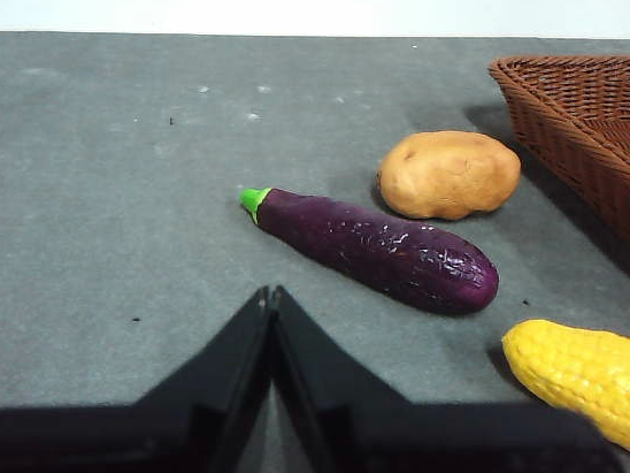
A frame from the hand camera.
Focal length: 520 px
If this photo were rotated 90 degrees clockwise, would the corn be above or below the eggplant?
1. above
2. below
2. below

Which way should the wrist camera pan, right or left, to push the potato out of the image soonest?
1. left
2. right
1. left

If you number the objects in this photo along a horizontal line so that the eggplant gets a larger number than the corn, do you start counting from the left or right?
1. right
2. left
1. right

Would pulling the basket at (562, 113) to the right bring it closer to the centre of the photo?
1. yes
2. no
2. no

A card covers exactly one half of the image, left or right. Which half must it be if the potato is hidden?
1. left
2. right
2. right

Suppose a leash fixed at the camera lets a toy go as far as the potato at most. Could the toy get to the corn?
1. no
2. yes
2. yes

